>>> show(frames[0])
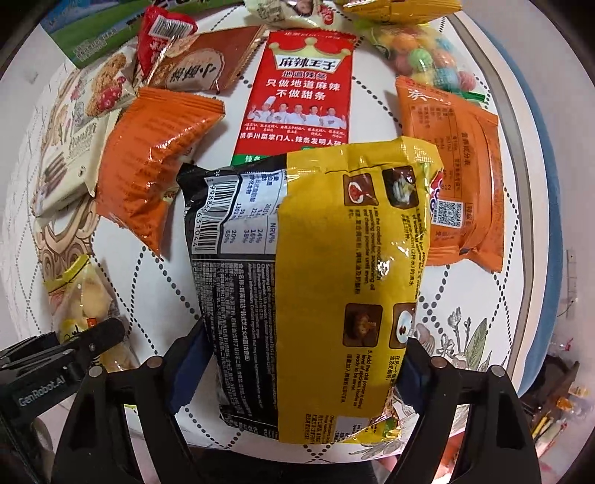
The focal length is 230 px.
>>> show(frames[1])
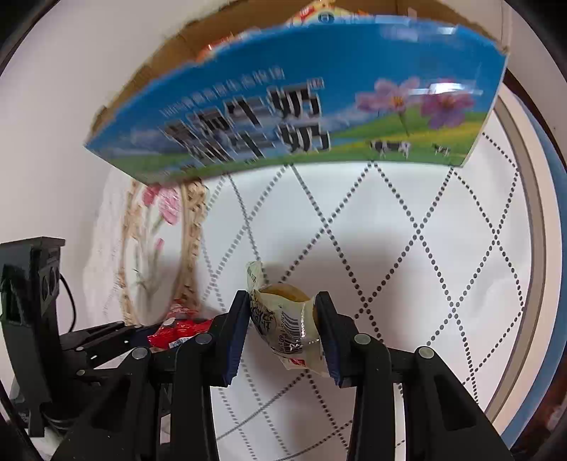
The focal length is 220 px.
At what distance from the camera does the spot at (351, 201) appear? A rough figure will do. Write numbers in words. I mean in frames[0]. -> Eight centimetres
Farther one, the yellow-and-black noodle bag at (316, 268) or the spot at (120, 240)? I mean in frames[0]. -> The spot at (120, 240)
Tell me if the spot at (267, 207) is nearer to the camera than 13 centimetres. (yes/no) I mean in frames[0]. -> Yes
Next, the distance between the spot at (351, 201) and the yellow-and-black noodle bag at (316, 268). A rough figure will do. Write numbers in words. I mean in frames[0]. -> Three centimetres
